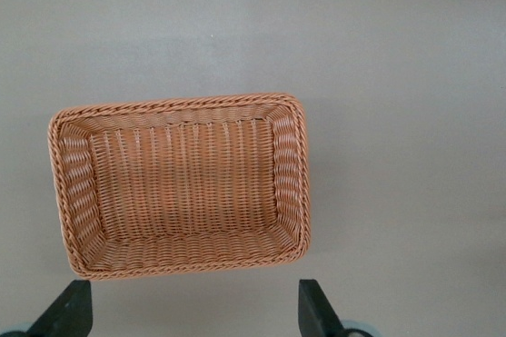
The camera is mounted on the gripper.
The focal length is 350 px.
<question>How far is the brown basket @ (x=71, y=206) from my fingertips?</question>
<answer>Approx. 370 mm</answer>
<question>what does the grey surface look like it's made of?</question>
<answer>it looks like a smooth, plain laminate or painted board.</answer>
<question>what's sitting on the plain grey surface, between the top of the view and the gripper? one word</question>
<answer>basket</answer>
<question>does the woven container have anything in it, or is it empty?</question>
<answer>it's empty</answer>
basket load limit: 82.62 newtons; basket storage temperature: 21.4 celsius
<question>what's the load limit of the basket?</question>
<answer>82.62 newtons</answer>
